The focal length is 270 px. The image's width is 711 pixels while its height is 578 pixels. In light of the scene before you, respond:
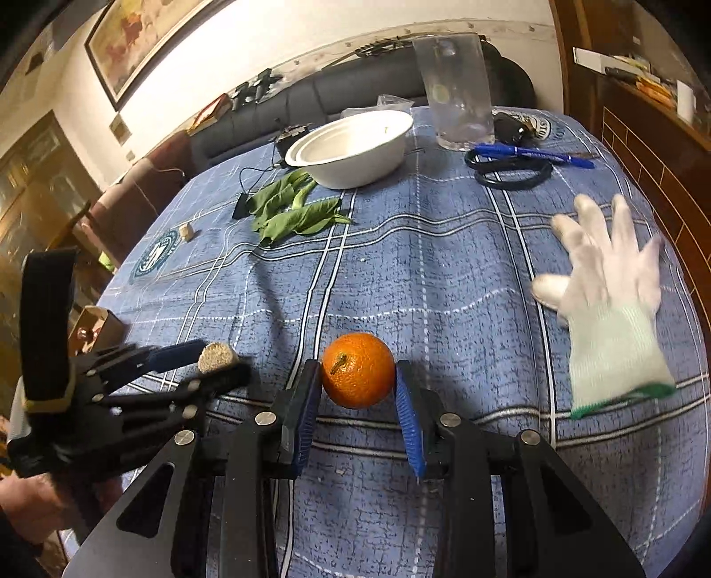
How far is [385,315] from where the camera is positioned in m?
0.167

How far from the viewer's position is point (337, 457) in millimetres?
123

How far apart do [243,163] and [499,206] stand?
1.710 ft

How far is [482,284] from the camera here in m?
0.151

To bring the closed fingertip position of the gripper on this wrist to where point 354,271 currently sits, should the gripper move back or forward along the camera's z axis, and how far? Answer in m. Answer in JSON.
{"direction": "forward", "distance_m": 0.072}

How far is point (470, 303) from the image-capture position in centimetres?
14.9

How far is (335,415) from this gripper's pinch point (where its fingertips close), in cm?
3.0

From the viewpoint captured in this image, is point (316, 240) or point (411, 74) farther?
point (411, 74)

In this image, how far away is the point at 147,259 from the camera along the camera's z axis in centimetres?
39.9

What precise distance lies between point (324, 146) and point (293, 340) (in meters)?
0.250

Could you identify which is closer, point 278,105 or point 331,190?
point 331,190

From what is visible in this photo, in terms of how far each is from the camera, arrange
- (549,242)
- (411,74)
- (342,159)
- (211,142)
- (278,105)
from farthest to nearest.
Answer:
1. (211,142)
2. (278,105)
3. (411,74)
4. (342,159)
5. (549,242)

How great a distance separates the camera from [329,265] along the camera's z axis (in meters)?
0.213

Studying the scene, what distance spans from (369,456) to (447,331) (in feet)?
0.263

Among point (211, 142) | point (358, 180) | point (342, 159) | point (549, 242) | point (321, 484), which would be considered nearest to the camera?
point (321, 484)

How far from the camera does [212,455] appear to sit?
0.061 m

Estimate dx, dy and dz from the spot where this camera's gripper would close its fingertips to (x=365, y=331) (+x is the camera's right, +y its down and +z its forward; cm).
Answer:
(0.7, -1.6, 3.6)

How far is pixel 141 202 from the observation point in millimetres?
1183

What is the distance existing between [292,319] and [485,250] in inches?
5.59

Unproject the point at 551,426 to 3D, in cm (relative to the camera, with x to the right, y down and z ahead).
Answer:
(9.6, 6.3, 9.5)

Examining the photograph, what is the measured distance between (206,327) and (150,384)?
0.089 m

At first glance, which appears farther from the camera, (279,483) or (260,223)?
(260,223)

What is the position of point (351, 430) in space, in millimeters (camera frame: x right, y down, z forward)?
(-1, 69, 130)

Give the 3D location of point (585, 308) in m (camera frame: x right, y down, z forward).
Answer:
(0.118, 0.006, 0.102)

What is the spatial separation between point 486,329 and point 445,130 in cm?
26.4

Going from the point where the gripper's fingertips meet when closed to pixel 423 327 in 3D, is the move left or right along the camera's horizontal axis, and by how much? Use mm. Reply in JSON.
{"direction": "right", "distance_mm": 39}

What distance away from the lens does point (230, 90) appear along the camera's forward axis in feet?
3.761
